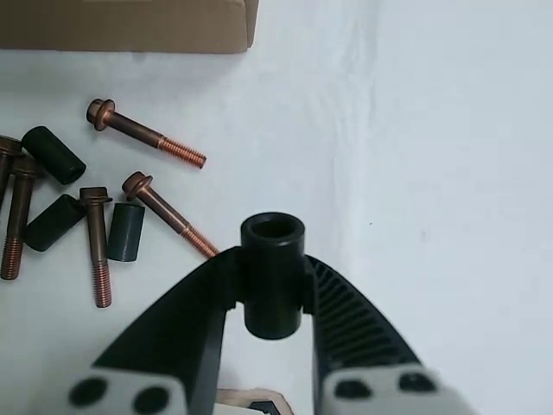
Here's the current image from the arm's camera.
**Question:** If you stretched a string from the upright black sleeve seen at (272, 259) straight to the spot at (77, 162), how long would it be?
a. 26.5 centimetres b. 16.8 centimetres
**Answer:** b

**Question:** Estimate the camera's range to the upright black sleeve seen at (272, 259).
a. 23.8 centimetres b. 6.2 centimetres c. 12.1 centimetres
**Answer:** c

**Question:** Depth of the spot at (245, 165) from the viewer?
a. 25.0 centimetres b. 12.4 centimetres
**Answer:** a

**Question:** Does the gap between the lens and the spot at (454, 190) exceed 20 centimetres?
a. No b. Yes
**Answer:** b

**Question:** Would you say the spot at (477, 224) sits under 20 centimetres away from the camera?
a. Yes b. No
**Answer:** b

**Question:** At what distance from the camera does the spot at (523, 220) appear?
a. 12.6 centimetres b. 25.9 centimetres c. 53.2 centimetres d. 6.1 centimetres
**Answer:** b

